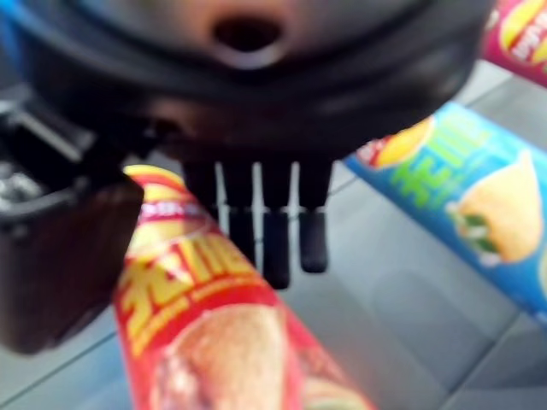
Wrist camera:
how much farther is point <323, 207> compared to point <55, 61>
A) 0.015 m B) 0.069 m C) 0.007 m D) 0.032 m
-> B
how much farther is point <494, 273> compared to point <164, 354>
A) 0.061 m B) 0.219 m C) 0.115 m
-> A
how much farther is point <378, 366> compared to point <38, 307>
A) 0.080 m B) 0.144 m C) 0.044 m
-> B
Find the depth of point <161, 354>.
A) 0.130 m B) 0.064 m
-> B
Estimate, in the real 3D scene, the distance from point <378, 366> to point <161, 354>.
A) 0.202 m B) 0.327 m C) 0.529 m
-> A
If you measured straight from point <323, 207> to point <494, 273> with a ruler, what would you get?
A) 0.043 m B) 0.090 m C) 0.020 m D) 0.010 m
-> B
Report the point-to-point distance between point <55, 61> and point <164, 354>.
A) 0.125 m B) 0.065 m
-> B
